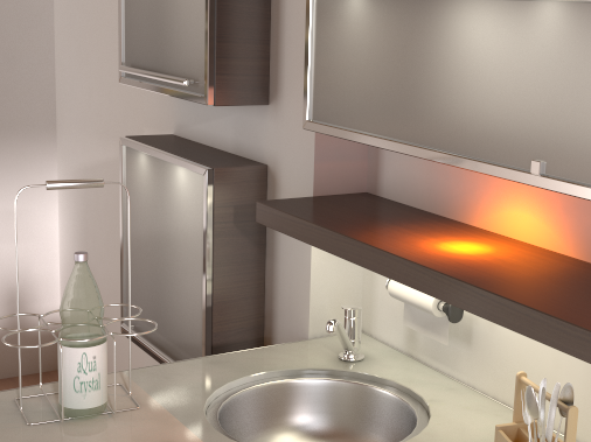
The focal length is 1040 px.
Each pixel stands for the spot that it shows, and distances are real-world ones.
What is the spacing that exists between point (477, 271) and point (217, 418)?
63 cm

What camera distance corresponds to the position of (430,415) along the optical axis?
2.07 meters

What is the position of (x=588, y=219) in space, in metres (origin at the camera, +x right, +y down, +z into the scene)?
(0.54, 0.00, 1.87)

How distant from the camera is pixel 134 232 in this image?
3.02 metres

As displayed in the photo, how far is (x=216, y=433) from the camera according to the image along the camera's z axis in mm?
1966

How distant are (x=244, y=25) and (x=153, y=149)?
495mm

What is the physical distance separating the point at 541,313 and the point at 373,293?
97 cm

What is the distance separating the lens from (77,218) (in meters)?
4.46

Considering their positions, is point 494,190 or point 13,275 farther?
point 13,275

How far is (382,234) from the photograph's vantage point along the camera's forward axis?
6.75ft

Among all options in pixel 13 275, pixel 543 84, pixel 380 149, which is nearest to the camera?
pixel 543 84

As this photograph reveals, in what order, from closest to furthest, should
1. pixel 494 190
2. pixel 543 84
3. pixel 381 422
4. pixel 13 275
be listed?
pixel 543 84, pixel 494 190, pixel 381 422, pixel 13 275

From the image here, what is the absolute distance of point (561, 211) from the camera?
6.33 feet

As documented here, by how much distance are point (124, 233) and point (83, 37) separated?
1.40 metres

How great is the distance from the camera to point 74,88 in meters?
4.36

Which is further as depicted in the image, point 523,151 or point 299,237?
point 299,237

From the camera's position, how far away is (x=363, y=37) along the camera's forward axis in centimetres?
191

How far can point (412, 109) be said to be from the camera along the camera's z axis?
180cm

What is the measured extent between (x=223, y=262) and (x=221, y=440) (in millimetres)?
742

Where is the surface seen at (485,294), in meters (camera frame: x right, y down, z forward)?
(0.31, 0.12, 1.68)

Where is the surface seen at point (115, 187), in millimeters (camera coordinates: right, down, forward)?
(-687, -130, 4034)

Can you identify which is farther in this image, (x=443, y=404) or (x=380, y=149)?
(x=380, y=149)

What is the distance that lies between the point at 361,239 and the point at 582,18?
718 millimetres
